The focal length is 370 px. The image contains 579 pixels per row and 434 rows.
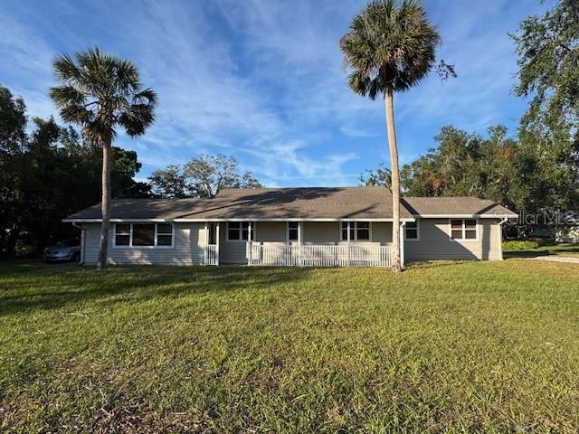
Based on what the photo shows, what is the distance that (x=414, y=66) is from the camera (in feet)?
43.2

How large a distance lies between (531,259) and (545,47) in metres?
9.55

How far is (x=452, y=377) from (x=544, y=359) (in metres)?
1.41

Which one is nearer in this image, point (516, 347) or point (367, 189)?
point (516, 347)

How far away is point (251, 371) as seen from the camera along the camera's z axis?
423cm

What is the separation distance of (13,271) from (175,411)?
13923 millimetres

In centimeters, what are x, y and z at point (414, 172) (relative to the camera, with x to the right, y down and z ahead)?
(1229, -439, 3675)

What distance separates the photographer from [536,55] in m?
12.9

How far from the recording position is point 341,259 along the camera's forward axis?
16547 millimetres

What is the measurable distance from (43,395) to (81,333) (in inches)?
87.0

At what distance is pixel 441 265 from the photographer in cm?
1530

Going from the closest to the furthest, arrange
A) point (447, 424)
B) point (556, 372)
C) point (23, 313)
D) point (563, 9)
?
1. point (447, 424)
2. point (556, 372)
3. point (23, 313)
4. point (563, 9)

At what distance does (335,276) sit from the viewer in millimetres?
12297

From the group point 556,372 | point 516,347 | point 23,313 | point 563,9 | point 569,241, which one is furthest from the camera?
point 569,241

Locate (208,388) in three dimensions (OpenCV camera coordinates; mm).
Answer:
(-820, 1736, 3795)

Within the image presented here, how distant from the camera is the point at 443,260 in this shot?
57.9 ft

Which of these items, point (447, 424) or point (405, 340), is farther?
point (405, 340)

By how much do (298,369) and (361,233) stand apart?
14115 mm

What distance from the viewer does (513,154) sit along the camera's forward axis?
2878cm

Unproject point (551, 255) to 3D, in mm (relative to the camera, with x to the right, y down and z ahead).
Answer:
(14524, 2132, 20781)

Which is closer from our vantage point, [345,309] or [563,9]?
[345,309]

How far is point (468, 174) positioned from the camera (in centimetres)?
3219

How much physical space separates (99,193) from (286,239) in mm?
15439
